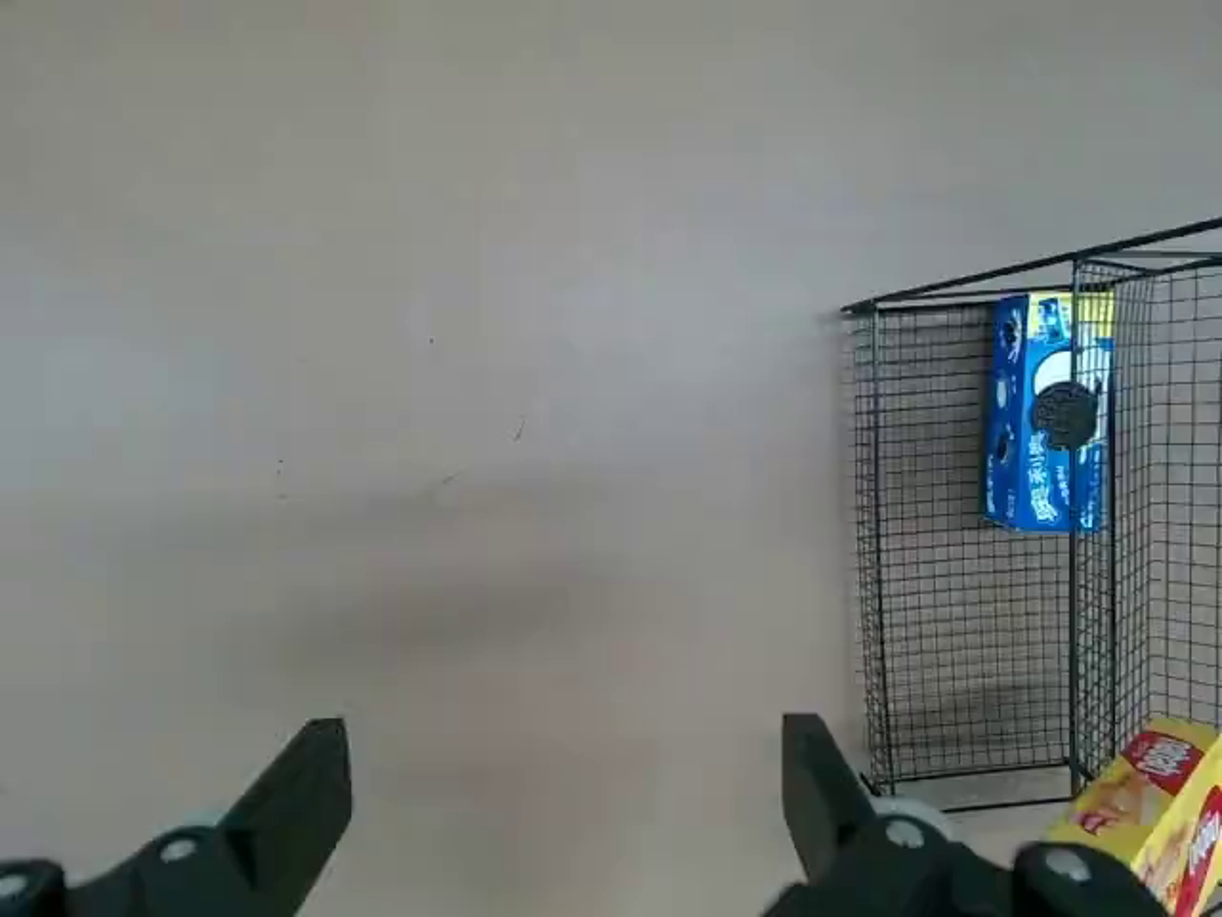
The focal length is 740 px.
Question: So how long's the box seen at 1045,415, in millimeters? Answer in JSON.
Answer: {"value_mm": 170}

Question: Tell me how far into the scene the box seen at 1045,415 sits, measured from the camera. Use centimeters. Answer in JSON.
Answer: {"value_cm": 53}

